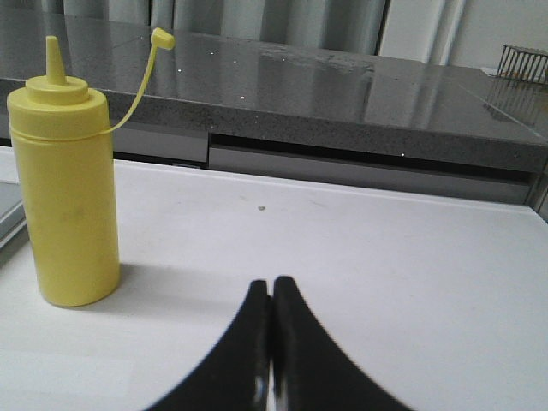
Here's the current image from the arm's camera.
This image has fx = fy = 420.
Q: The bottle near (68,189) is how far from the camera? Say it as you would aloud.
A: eleven inches
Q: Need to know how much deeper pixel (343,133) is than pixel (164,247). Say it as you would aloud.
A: five inches
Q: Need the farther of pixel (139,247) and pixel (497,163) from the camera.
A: pixel (497,163)
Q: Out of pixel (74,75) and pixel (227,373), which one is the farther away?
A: pixel (74,75)
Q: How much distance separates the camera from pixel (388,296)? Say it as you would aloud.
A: sixteen inches
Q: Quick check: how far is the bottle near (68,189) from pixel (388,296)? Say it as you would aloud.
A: eleven inches
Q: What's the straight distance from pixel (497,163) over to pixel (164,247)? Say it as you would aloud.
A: seventeen inches
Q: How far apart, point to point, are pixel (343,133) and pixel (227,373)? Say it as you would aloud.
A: twenty inches
